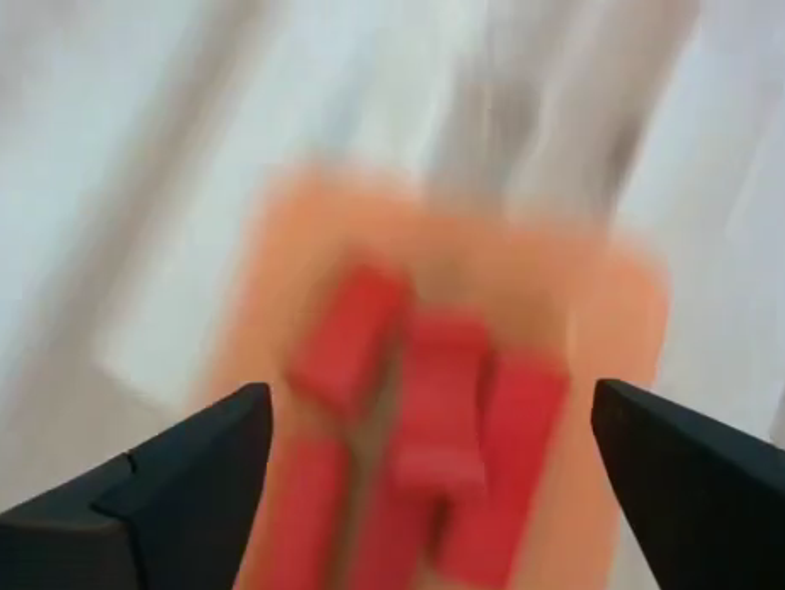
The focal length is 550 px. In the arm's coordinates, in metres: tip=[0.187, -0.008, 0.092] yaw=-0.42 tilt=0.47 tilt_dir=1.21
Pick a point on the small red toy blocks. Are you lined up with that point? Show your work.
Small red toy blocks: at (440, 429)
Where the gripper would land: (418, 395)
Offset right in the picture ≈ 0.008 m
Offset up in the picture ≈ -0.012 m
Picture right, in the arm's axes = (cos(yaw), sin(yaw)) = (cos(-0.42), sin(-0.42)) = (0.913, -0.408)
Picture up, in the arm's axes = (-sin(yaw), cos(yaw)) = (0.408, 0.913)
Move = offset right · picture right + offset up · picture up = 0.008 · (0.913, -0.408) + (-0.012) · (0.408, 0.913) = (0.002, -0.014) m
New position = tip + move = (0.187, -0.008) + (0.002, -0.014) = (0.189, -0.022) m
Distance to move = √(0.002² + (-0.014)²) = 0.014 m
Lined up (within 0.02 m)? 0.014 < 0.02, so yes
